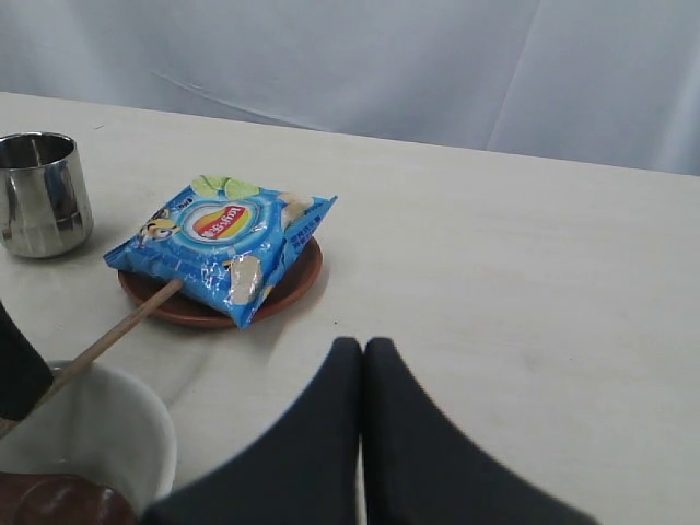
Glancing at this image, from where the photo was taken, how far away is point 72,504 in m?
0.246

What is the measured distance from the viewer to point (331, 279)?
44.6 cm

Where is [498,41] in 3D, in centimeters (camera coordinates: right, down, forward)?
(22.1, -29.5, 80.4)

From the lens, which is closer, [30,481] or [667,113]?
[30,481]

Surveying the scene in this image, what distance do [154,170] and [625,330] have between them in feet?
1.592

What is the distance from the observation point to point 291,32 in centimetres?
83.9

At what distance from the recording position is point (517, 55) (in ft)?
2.655

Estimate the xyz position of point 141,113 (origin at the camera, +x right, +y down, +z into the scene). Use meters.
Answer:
(-0.278, -0.171, 0.730)

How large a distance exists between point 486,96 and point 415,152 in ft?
0.772

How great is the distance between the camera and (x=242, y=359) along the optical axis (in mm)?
366

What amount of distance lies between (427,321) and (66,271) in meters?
0.289

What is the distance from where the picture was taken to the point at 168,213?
0.421 metres

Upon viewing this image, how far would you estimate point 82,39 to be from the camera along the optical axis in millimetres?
871

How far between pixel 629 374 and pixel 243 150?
470 mm

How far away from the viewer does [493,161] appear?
68.2cm

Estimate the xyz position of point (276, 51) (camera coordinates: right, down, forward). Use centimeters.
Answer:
(-11.5, -29.8, 85.7)

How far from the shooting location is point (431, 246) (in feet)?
1.650

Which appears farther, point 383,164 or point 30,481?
point 383,164

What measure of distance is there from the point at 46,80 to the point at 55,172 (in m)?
0.602

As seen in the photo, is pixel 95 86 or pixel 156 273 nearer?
pixel 156 273

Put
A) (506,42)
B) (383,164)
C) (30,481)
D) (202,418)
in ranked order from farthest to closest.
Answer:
(506,42), (383,164), (202,418), (30,481)

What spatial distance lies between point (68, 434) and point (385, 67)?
0.707 meters

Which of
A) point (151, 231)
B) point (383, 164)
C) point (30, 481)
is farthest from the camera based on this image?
point (383, 164)
